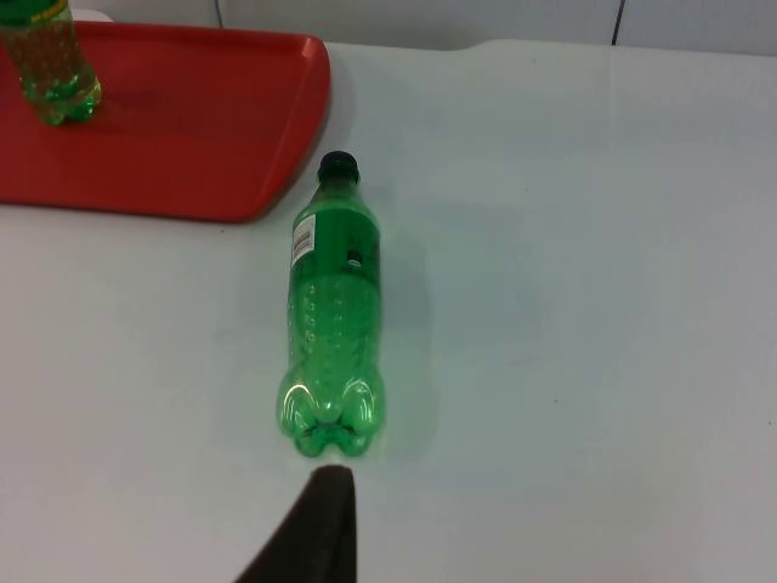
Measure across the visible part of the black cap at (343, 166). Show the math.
True size ≈ 2.8 cm
Endpoints: (319, 166), (357, 166)
Apparent size = 357 - 319 = 38 px
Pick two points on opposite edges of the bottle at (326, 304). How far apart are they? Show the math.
True size ≈ 5.7 cm
Endpoints: (288, 304), (380, 304)
Apparent size = 380 - 288 = 92 px
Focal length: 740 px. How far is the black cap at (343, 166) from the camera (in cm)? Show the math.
Depth = focal length × true size / apparent size = 740 × 2.8 / 38 = 54.5 cm
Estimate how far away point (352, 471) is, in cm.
43.3
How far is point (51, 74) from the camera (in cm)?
61.1
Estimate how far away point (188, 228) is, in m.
0.567
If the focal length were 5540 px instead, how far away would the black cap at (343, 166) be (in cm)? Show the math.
Depth = focal length × true size / apparent size = 5540 × 2.8 / 38 = 408.2 cm
